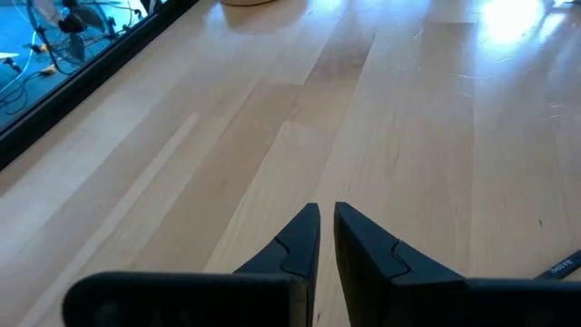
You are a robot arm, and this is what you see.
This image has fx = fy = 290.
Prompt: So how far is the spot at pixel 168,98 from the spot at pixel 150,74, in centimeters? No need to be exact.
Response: 7 cm

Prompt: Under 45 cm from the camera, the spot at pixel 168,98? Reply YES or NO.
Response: YES

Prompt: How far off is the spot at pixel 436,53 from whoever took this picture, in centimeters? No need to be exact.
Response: 27 cm

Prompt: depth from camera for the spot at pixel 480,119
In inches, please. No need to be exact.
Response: 8 in

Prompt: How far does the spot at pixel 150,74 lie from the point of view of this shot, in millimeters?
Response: 339 mm

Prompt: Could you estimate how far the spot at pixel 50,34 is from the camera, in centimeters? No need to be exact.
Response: 253 cm

